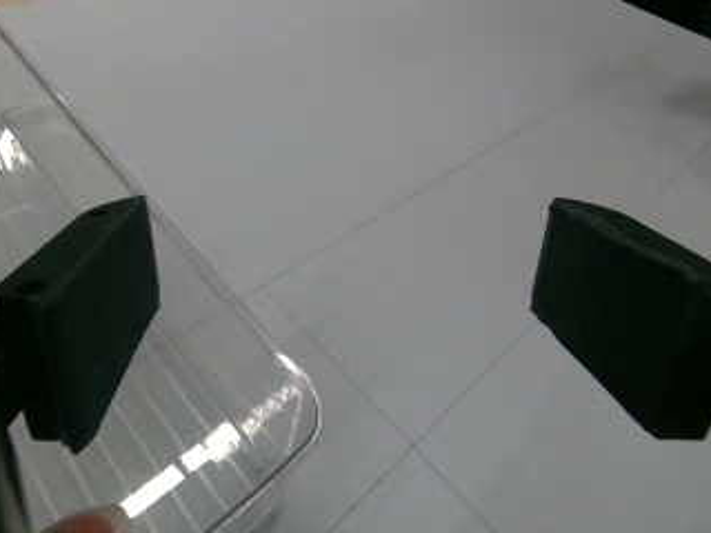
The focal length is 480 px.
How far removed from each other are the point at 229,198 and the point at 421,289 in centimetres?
10.6

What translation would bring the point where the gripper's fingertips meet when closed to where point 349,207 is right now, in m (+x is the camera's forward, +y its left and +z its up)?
(0.150, -0.001, 0.027)

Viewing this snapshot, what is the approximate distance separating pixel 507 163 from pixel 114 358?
0.927 ft

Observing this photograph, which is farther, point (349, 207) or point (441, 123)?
point (441, 123)

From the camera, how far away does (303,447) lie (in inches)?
4.14

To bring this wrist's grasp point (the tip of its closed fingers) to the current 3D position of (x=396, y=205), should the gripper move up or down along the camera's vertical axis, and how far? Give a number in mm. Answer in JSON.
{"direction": "up", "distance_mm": 29}

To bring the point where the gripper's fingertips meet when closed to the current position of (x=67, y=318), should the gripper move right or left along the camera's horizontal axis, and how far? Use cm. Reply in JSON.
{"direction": "left", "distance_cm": 3.7}

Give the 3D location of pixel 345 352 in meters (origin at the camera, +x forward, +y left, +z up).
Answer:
(0.203, 0.005, -0.036)

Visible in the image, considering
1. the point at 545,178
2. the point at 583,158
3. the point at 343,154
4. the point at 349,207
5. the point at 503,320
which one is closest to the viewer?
the point at 503,320

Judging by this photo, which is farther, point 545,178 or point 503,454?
point 545,178

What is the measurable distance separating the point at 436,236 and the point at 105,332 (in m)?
0.201

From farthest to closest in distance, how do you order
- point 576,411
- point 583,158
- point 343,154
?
point 583,158, point 343,154, point 576,411

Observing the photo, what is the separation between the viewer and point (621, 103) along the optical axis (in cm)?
39.8

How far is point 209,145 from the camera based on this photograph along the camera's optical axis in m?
0.266

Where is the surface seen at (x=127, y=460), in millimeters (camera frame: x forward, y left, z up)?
(158, 78, -66)

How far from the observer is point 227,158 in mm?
263

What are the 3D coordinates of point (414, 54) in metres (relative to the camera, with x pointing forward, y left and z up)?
(0.381, -0.045, 0.166)

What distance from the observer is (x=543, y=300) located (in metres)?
0.101

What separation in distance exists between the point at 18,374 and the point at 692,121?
1.574 ft

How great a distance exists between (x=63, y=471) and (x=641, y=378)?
0.166 m

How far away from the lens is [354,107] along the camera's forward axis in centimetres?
31.8

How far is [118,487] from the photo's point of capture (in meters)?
0.152

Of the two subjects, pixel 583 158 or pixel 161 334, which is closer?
pixel 161 334

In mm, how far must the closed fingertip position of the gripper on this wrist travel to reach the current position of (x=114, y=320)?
49

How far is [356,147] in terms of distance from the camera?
291 millimetres

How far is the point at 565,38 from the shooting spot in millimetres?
461

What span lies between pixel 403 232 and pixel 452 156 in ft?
0.263
